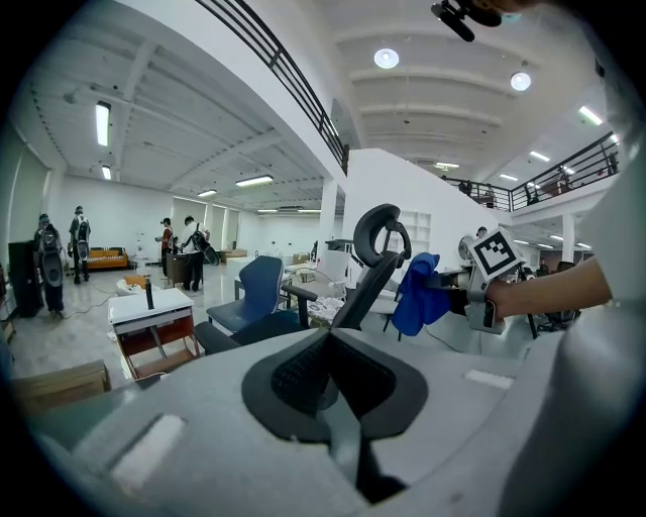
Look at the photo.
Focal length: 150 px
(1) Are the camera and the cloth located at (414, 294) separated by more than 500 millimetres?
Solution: no
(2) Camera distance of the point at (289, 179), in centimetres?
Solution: Looks like 371.6 centimetres.
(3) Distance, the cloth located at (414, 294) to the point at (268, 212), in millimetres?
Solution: 5884 millimetres
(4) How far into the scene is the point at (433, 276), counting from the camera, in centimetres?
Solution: 27.1 centimetres, roughly.
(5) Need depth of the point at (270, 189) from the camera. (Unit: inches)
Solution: It's 162.6 inches away.
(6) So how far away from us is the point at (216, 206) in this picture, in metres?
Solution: Around 4.791 metres.
